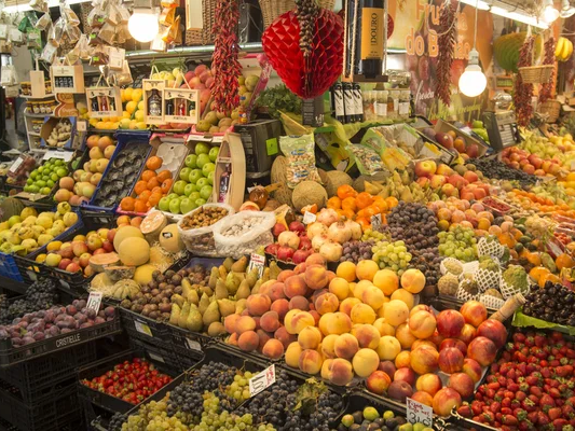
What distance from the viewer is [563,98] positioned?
1000 centimetres

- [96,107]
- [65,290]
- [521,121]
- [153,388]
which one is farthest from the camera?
[521,121]

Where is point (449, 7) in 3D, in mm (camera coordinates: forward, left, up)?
(5895, -1837, 2369)

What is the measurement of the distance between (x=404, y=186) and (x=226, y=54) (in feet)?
5.84

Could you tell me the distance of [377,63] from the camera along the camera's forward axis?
7.66ft

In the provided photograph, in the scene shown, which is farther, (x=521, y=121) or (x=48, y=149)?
(x=521, y=121)

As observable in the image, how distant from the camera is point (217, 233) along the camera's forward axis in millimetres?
3729

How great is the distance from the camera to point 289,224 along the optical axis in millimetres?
3922

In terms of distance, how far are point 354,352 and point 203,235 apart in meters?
1.69

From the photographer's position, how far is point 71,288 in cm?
409

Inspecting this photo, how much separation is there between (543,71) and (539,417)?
5625mm

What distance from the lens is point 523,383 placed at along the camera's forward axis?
2.26m

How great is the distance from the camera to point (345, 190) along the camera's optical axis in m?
4.15

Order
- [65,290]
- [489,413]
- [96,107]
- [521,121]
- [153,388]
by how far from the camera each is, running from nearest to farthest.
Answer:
[489,413] < [153,388] < [65,290] < [96,107] < [521,121]

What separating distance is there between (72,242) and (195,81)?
1966 mm

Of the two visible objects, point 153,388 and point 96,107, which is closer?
point 153,388

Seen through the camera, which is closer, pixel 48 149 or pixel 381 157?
pixel 381 157

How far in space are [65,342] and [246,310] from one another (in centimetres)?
123

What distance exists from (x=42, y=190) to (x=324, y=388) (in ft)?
13.9

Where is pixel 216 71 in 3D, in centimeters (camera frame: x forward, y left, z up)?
(397, 54, 109)

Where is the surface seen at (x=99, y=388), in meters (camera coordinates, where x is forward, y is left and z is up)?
(3.18, 1.13, -1.04)

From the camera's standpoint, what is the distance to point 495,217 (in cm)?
428

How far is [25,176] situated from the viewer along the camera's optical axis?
19.7ft
